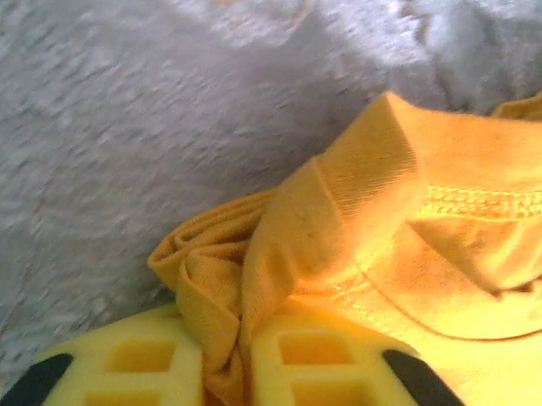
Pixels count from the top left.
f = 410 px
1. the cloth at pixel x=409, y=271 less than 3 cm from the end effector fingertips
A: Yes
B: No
B: No
